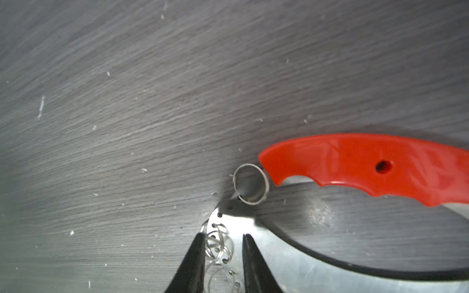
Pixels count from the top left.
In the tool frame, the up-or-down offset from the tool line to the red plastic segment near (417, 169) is 5 centimetres up.
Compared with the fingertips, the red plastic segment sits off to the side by 9 centimetres right.
